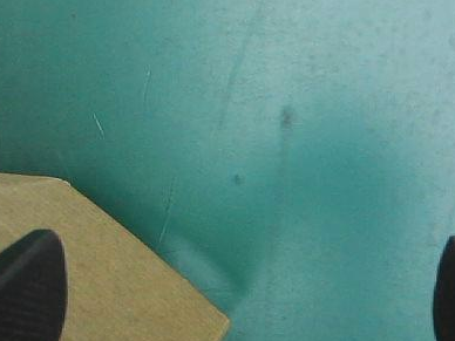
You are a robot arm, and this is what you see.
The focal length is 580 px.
What offset, measured in the gripper's frame, separates the fingertips from the teal-green cover near (x=365, y=43)?
5.4 centimetres right, 1.2 centimetres up, 16.2 centimetres forward.

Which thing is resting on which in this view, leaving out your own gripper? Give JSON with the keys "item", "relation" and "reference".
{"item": "brown cardboard-like piece", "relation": "on", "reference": "teal surface"}

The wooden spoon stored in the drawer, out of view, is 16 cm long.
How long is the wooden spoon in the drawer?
The wooden spoon is 16 cm long.

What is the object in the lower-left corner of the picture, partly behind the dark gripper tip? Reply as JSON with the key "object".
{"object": "brown cardboard-like piece"}

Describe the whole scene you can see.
A teal-green surface with scratches and a few dark smudges fills most of the view. A flat-looking brown piece, like cardboard, lies at the lower left. Dark, rounded gripper tips show at the left and right edges.

